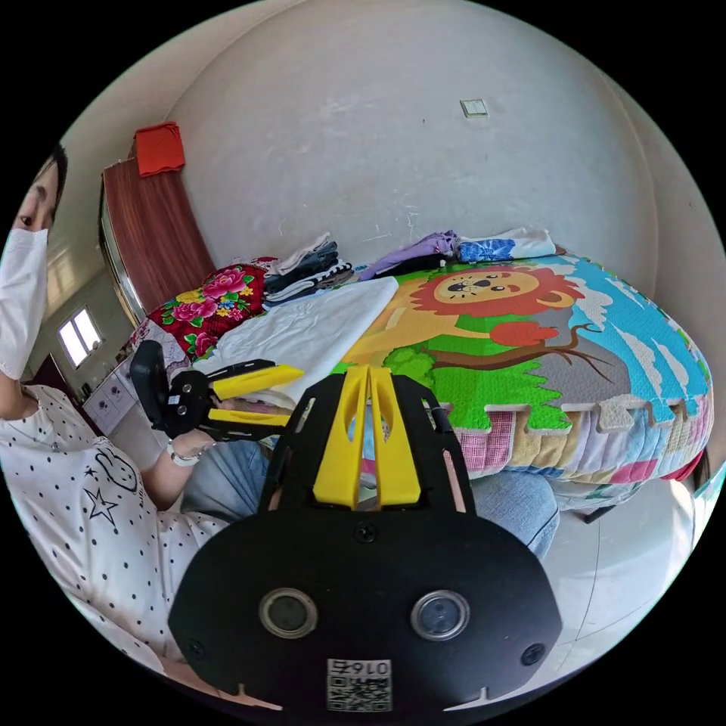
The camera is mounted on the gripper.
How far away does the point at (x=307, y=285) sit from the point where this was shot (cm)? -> 105 cm.
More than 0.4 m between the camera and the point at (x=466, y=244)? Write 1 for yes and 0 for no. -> 1
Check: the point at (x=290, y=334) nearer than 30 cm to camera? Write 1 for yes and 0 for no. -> 0
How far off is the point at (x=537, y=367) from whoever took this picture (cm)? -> 25 cm.
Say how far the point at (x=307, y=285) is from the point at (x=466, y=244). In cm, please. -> 81 cm.
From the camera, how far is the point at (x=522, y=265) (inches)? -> 24 in.
